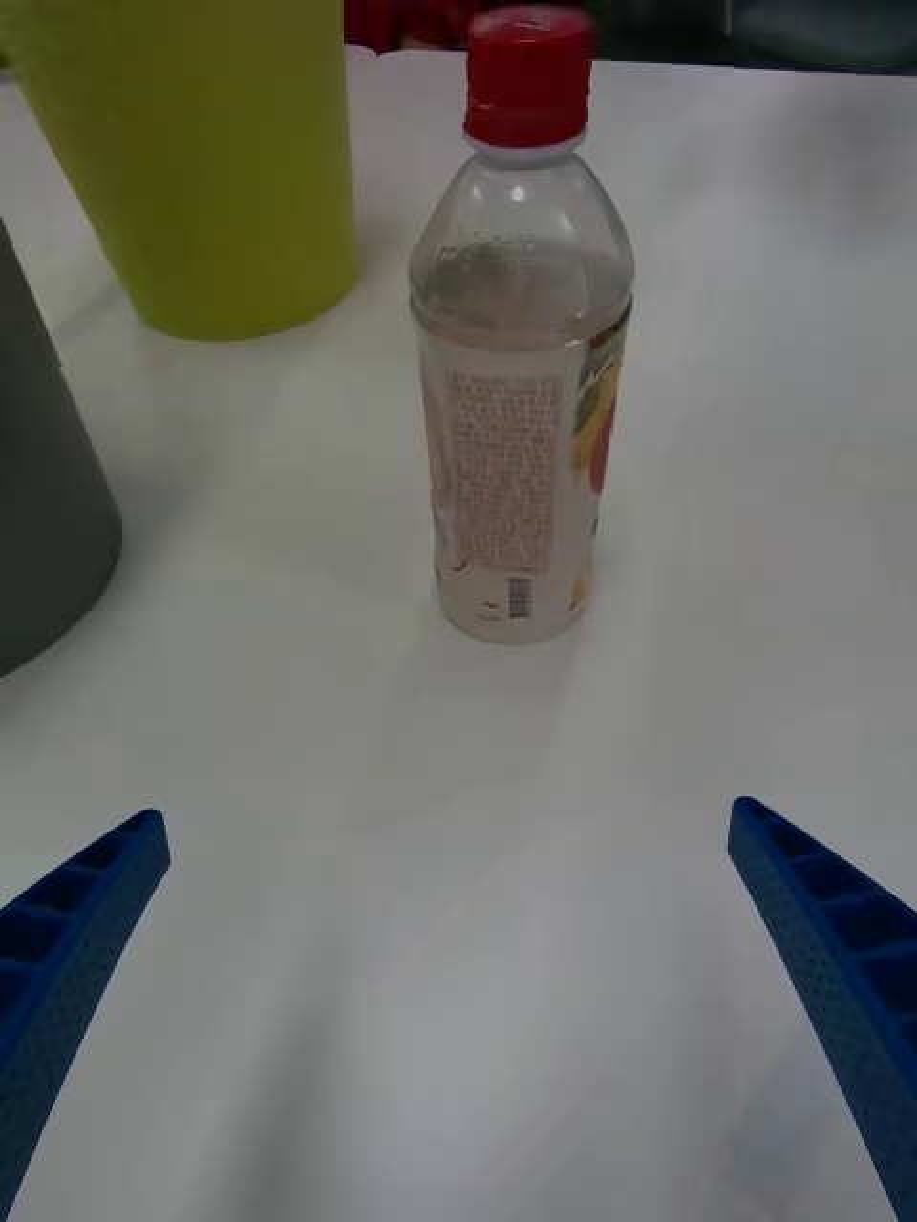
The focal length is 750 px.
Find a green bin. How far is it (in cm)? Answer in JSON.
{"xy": [199, 153], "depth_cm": 38.1}
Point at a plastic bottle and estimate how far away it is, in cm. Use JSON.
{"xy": [518, 361], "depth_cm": 21.3}
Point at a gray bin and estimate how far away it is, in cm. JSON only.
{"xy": [41, 499], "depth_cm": 27.6}
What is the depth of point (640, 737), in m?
0.282
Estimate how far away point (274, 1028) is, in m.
0.224
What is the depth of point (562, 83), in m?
0.177
